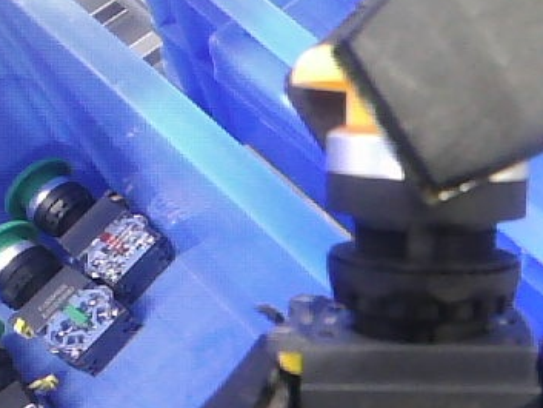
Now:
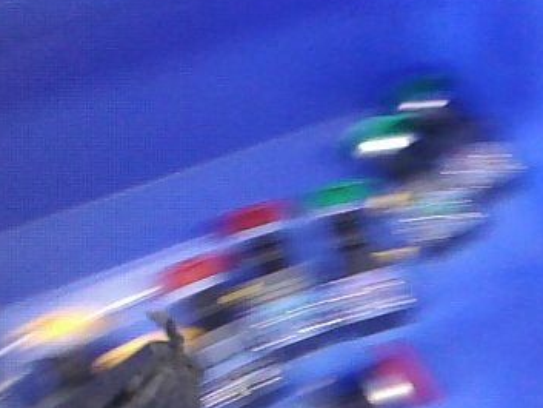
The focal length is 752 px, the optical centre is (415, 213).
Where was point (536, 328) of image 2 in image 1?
hidden
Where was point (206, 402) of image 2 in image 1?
out of view
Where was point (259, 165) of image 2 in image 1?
out of view
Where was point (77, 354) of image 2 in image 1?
out of view
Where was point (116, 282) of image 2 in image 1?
out of view
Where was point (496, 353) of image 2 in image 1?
out of view
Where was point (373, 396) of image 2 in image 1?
out of view
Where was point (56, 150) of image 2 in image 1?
out of view
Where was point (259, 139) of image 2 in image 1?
out of view
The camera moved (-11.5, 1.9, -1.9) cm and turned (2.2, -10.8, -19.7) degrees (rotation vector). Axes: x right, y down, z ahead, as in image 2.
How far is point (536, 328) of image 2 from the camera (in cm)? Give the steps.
In image 1: hidden, so can't triangulate
Estimated depth: about 39.3 cm
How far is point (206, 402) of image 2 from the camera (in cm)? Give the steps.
In image 1: out of view, so can't triangulate
Estimated depth: about 34.5 cm
